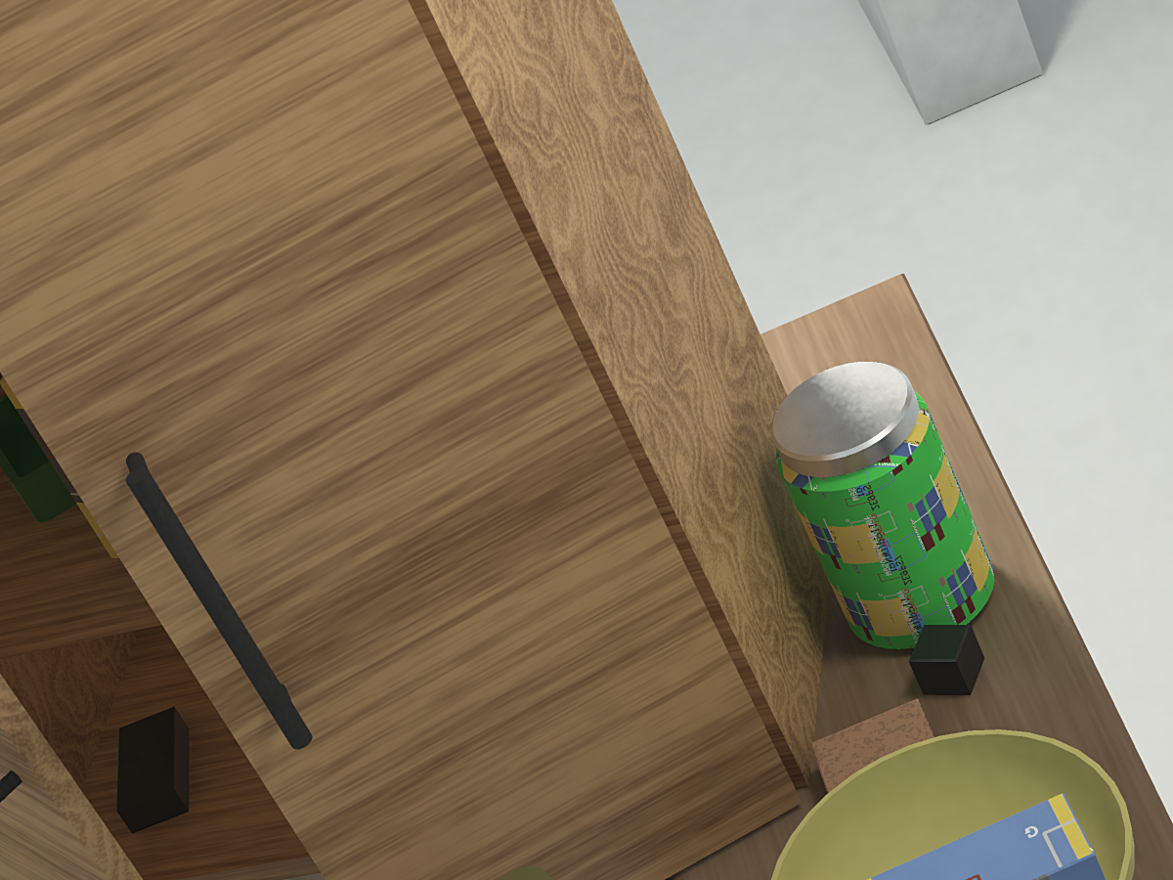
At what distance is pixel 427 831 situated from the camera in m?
1.442

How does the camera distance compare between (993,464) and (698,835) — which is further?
(993,464)

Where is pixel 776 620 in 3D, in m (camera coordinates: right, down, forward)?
(0.099, 0.094, 1.530)

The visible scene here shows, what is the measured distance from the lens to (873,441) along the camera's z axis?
58.63 inches

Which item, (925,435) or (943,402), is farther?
(943,402)

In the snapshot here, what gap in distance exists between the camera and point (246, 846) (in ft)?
5.369

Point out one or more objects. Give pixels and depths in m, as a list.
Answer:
- cube (946, 659): 1.515 m
- block (153, 770): 1.688 m

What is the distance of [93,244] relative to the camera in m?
1.237

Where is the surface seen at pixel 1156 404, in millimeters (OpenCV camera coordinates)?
(617, -39, 3165)

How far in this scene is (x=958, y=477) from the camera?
1669 millimetres

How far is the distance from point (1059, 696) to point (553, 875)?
10.82 inches

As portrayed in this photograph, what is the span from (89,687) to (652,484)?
1.676 feet

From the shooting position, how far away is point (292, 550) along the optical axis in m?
1.340

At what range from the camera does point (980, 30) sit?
12.148 ft

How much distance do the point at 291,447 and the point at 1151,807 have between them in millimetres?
455

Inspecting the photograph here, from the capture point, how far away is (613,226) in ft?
4.643

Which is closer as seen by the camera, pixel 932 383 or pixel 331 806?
pixel 331 806

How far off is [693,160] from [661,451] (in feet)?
8.351
